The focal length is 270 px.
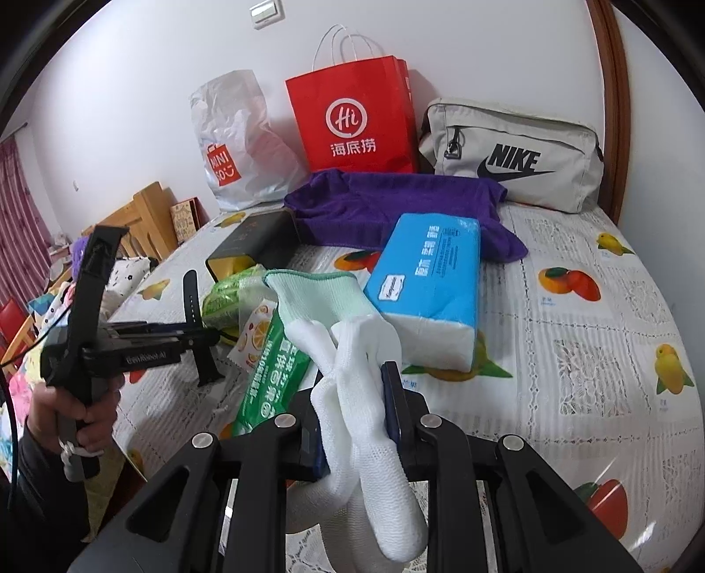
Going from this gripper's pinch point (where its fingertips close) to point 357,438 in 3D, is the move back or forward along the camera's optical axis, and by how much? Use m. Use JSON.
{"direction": "back", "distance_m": 0.055}

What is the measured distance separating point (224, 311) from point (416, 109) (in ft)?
1.84

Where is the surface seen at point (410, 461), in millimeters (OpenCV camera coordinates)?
(15, 45, 65)

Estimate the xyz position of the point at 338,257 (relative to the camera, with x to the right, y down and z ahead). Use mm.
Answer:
(-26, -54, 348)

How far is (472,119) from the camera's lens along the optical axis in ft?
1.20

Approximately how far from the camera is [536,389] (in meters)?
0.17

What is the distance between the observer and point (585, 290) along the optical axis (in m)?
0.22

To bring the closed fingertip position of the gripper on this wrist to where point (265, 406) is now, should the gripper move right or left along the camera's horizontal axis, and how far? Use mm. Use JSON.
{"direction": "left", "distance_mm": 61}

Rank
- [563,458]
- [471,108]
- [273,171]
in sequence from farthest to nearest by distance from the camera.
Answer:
[273,171], [471,108], [563,458]

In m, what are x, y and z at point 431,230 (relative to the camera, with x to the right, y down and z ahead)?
(0.069, -0.065, 0.244)

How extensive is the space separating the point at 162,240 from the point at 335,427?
1131 mm

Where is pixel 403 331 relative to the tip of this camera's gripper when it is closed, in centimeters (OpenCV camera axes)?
(3.1, -1.4, 5.8)

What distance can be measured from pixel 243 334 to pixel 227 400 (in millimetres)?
63

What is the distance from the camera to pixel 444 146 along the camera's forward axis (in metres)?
0.42

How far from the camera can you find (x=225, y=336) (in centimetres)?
25.1

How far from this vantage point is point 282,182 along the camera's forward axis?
0.54m

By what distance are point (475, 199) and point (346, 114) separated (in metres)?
0.29

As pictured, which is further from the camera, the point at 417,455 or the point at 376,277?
the point at 376,277

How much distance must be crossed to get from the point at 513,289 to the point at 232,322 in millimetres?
283

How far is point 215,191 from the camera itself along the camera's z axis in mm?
570

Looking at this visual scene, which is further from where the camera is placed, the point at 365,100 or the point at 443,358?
the point at 365,100

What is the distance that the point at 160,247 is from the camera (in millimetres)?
897

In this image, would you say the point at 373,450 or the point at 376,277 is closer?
the point at 373,450

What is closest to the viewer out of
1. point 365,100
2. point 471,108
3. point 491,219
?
point 491,219

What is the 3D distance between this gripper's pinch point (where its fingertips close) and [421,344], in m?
0.07

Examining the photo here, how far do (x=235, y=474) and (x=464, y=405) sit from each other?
0.16 meters

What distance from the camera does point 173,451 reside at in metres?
0.17
